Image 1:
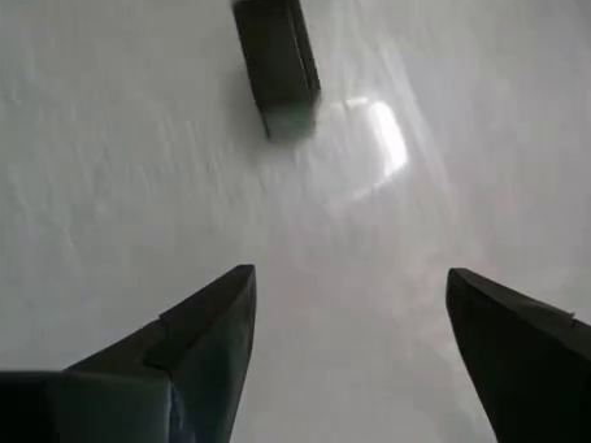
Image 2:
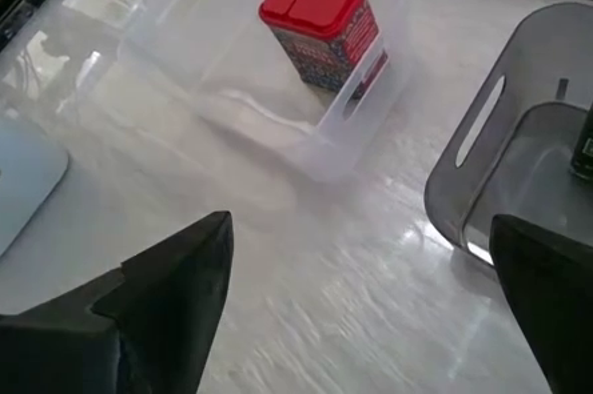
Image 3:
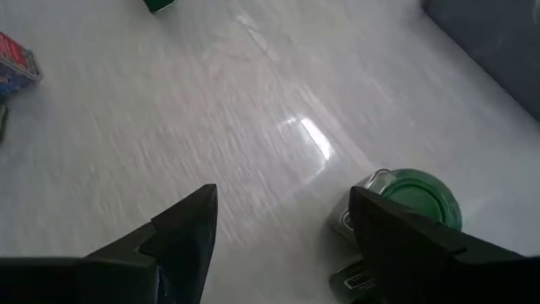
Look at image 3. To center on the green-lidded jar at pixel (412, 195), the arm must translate right.
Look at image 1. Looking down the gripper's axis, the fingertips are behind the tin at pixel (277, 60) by 0.128 m.
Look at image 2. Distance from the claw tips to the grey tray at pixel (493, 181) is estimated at 0.196 m.
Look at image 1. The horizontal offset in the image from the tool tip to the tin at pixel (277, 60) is 0.029 m to the left.
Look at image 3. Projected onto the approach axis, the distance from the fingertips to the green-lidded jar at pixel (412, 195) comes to 0.023 m.
